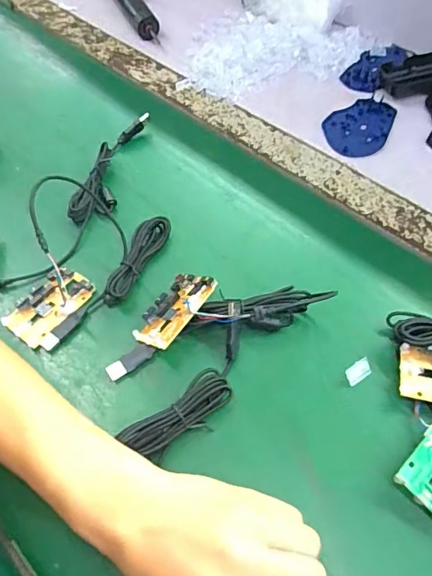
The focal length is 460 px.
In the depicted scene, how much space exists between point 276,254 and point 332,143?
6.94 inches

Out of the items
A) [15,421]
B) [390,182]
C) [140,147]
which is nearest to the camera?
[15,421]

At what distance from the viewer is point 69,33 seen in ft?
2.30

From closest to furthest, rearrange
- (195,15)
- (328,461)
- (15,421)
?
(15,421)
(328,461)
(195,15)

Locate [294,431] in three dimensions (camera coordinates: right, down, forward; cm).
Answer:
(6.1, 11.1, 35.4)

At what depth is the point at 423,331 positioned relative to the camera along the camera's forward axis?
1.234 feet

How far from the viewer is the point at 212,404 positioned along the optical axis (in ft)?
1.17

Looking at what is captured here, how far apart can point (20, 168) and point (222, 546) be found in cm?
46.5

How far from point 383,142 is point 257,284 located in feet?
0.83

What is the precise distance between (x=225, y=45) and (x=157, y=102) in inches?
5.65

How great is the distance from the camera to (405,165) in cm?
51.4

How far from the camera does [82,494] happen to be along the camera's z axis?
270 mm

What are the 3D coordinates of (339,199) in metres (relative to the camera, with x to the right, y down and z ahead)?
(0.130, -0.094, 0.484)

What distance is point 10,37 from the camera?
2.338ft

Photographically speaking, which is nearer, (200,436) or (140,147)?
(200,436)

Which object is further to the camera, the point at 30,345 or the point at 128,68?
the point at 128,68

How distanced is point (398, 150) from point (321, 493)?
0.39 meters

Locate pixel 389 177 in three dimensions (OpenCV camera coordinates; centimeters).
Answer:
(19.1, -12.2, 50.5)

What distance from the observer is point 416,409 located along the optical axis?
35.4 centimetres

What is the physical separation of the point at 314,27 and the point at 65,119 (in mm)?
372

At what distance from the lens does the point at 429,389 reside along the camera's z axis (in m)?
0.35

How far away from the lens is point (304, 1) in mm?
666

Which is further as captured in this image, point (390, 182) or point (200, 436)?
point (390, 182)
